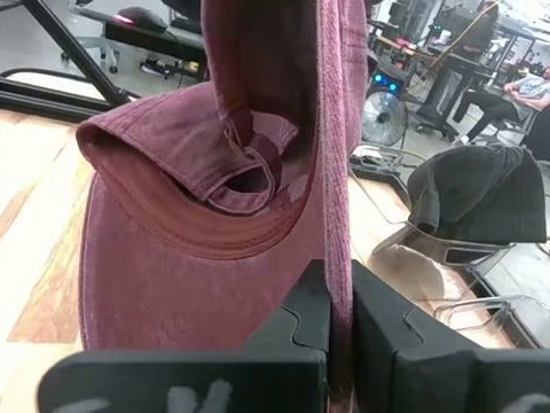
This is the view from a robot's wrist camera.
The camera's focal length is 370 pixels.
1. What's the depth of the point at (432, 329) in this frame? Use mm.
I'd estimate 64 mm.
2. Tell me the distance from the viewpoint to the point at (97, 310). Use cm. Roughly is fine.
The depth is 18 cm.
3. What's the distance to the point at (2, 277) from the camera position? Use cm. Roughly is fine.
I'd estimate 34 cm.
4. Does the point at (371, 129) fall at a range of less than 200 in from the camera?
Yes
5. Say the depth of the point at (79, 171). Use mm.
Somewhere near 501 mm.
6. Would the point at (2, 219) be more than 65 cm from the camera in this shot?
No
